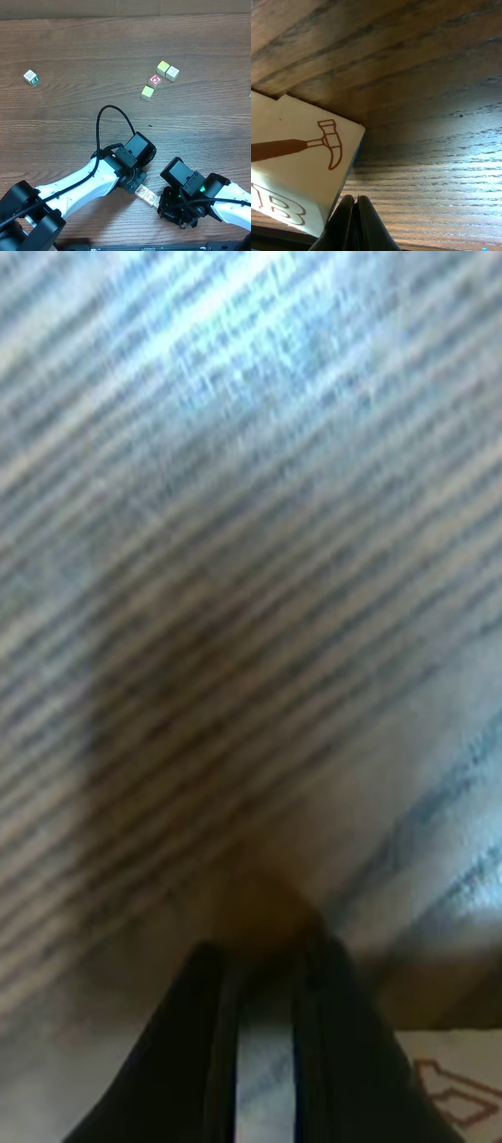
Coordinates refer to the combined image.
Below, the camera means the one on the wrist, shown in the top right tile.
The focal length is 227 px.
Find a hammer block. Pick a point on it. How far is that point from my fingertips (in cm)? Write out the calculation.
Where the fingertips would meet: pixel (353, 207), depth ≈ 9.5 cm
Hammer block: pixel (297, 150), depth ≈ 6.7 cm
Forward = object depth − fingertip depth = 6.7 − 9.5 = -2.8 cm
Right of the fingertips ≈ -1.7 cm
Down from the fingertips ≈ -2.7 cm
Distance = √(forward² + right² + down²) = √((-2.8)² + (-1.7)² + (-2.7)²) = 4.2 cm
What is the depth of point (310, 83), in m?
0.072
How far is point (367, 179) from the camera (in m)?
0.099
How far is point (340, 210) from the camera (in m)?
0.076
